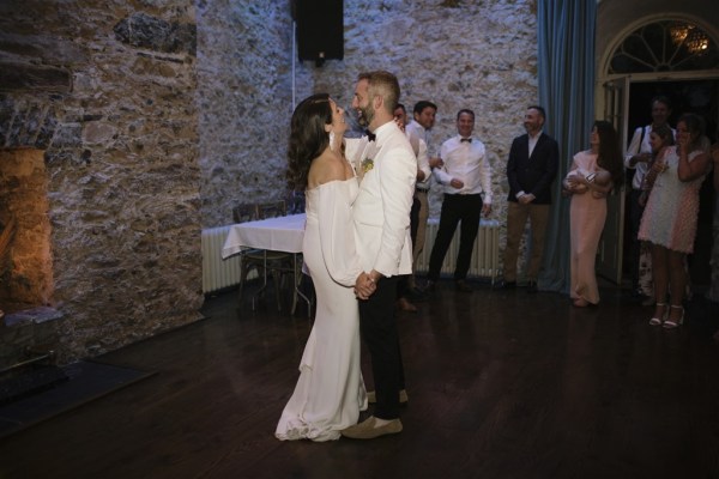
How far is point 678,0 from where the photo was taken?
6.43 meters

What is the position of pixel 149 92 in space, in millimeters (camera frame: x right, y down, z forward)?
(-1575, -1100, 4672)

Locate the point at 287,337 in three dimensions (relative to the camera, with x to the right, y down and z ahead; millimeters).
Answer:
(-560, 754, 4816)

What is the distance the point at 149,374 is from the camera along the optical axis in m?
3.97

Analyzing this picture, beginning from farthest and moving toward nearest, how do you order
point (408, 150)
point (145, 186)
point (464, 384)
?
1. point (145, 186)
2. point (464, 384)
3. point (408, 150)

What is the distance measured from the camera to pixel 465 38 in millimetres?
6906

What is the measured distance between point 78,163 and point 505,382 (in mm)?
3134

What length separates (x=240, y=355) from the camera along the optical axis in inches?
173

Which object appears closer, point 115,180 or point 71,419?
point 71,419

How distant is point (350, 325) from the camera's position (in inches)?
119

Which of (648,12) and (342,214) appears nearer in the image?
(342,214)

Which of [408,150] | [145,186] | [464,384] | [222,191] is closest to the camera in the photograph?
[408,150]

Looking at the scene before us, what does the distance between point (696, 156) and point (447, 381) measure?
270cm

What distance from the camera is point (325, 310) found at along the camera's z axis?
3.06 metres

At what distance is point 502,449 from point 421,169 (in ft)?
10.2

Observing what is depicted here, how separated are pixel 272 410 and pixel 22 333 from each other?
1.66 m

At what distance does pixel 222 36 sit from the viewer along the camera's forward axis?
250 inches

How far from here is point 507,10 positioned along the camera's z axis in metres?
6.71

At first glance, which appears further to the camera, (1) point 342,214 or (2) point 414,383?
(2) point 414,383

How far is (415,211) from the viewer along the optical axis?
5562 mm

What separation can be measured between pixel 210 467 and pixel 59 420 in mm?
1067

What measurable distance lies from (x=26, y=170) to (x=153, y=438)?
6.78 ft

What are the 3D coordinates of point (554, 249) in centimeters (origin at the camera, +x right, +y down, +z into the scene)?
(202, 11, 648)
